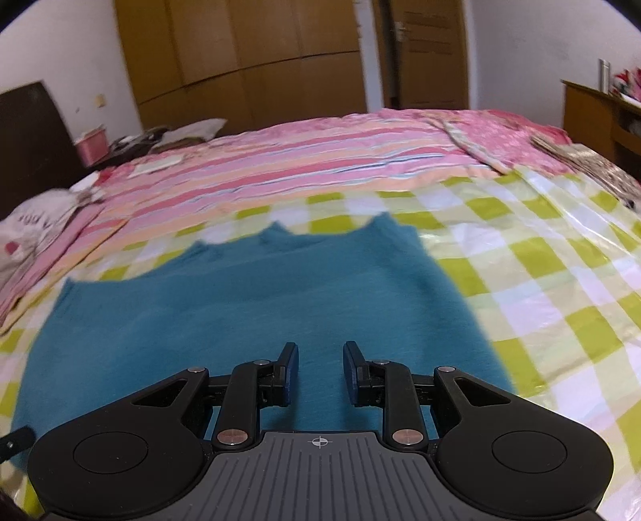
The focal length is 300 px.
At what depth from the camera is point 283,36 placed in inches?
59.06

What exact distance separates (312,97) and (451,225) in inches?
75.06

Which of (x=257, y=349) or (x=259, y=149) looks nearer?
(x=257, y=349)

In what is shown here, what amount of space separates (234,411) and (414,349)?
0.474 feet

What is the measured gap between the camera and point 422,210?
384mm

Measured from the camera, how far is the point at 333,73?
5.637ft

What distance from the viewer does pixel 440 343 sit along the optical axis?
17.5 centimetres

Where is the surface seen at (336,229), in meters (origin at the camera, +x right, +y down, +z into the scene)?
(0.018, -0.057, 0.355)

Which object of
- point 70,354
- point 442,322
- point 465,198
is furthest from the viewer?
point 465,198

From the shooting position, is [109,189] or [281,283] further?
[109,189]

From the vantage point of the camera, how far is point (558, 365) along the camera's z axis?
17.7 centimetres

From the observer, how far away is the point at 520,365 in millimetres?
188

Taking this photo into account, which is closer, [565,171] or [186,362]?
[186,362]

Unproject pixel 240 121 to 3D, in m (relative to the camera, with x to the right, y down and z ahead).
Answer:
(-0.573, -1.098, 1.864)

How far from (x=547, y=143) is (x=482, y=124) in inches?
10.04

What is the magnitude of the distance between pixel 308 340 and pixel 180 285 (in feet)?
0.47

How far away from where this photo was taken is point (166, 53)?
4.693ft

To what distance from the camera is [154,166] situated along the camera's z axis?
89.1cm

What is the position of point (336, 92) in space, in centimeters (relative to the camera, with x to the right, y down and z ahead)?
(10.5, -129.2, 181.2)

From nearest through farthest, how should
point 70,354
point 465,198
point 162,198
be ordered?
point 70,354 < point 465,198 < point 162,198

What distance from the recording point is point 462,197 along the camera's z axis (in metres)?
0.39

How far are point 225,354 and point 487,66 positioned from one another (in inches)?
120.60

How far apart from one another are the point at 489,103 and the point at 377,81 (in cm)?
108.8
